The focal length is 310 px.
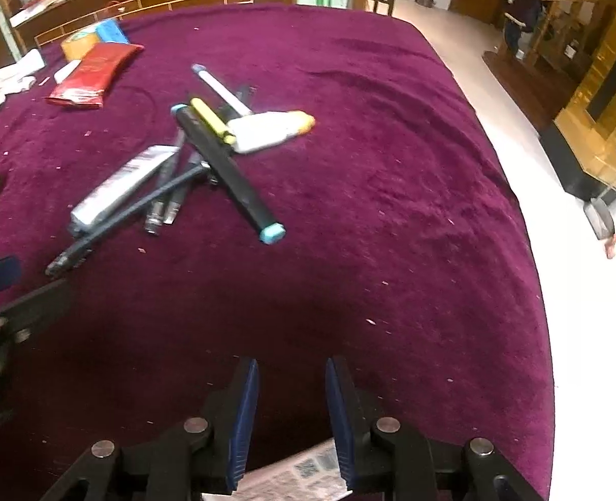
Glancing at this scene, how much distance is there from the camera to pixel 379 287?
18.7 centimetres

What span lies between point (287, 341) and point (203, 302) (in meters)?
0.055

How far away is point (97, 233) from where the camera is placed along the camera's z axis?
18.3 centimetres

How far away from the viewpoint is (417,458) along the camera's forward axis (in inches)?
2.34

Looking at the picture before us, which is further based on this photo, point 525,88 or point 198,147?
point 525,88

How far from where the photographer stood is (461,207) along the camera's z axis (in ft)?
0.729

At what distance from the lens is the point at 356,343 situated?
6.64 inches

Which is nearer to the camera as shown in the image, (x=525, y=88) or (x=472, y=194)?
(x=472, y=194)

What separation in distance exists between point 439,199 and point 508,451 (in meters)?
0.186

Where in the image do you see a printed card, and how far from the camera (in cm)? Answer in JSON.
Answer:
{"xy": [281, 490], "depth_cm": 11.9}

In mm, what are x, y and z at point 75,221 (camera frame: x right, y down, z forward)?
(-167, -26, 182)

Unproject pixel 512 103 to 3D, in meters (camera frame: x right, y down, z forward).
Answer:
(1.527, -1.140, 1.798)

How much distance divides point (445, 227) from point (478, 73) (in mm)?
2596

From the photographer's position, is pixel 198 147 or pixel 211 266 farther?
pixel 198 147

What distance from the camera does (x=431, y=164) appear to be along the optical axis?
0.247 m

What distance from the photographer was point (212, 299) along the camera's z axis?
17.7 centimetres

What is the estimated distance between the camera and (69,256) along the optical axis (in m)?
0.174

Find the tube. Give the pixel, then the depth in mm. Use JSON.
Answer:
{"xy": [123, 185], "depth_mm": 200}

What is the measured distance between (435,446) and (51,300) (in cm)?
15.3
